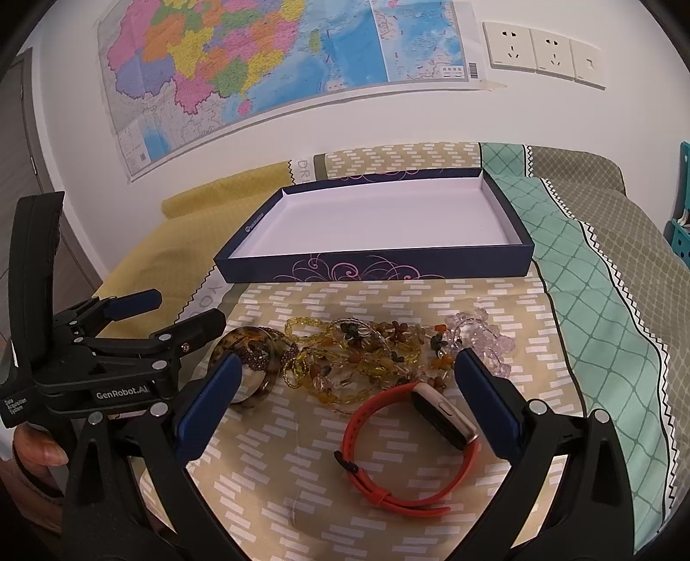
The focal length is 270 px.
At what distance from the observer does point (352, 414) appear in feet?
0.456

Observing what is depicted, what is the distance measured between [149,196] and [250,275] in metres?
0.671

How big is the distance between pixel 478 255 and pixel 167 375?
0.217m

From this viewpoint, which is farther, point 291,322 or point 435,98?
point 435,98

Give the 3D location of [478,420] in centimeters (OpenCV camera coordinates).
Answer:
(4.9, 5.4, 8.1)

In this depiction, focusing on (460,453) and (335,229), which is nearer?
(460,453)

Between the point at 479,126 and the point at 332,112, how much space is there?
0.845 feet

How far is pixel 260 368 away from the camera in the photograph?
165mm

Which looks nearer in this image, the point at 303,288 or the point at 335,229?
the point at 303,288

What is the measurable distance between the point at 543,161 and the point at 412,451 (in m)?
0.476

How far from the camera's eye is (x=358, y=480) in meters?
0.097

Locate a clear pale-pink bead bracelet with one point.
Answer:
(487,341)

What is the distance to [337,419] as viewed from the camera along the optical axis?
0.454 feet

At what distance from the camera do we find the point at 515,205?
267 mm

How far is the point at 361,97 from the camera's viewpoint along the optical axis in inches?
14.83

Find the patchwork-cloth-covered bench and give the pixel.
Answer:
(604, 302)

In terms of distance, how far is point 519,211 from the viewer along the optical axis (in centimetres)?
25.7

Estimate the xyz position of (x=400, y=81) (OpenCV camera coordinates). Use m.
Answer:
(0.087, -0.322, 0.344)

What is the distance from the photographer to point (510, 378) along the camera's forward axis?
5.09 inches
